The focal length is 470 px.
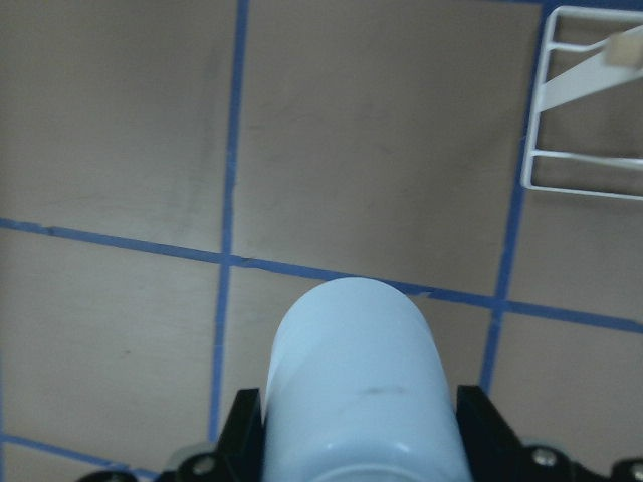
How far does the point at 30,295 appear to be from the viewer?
470 millimetres

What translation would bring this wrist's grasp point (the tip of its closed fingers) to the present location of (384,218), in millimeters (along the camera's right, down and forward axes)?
(39, -77, 231)

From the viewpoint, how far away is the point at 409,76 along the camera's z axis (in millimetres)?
370

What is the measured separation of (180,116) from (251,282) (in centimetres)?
15.9

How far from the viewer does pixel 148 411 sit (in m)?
0.465

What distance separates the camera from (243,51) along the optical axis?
0.392 metres

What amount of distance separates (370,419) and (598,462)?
1.240 ft

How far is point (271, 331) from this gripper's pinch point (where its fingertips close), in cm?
27.4

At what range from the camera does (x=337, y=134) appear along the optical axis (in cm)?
38.8

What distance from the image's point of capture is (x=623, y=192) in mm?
352

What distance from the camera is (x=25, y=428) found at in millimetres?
499

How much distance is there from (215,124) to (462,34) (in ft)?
0.702

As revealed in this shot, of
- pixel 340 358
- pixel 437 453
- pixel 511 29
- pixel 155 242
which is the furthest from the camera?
pixel 155 242

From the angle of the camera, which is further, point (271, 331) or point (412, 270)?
point (271, 331)

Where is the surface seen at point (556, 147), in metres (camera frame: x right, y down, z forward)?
(0.177, -0.072, 0.356)

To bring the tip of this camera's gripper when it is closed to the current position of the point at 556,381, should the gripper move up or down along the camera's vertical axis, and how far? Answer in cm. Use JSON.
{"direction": "down", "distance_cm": 5.8}

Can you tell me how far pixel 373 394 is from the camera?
0.395 ft

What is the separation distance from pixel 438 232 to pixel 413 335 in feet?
0.804

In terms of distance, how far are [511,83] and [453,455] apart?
31.9 cm

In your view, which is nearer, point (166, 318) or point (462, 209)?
point (462, 209)

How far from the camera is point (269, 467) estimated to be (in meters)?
0.118

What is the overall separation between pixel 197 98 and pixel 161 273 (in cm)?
16.3

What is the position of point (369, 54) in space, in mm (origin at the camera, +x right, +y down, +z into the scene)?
(36, -149, 373)

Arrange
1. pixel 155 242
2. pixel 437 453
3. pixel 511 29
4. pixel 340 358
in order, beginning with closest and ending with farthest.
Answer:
pixel 437 453
pixel 340 358
pixel 511 29
pixel 155 242

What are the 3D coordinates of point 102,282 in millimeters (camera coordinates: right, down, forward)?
(-213, 40, 452)

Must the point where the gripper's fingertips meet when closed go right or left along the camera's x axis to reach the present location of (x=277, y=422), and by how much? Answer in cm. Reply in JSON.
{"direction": "left", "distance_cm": 2.4}
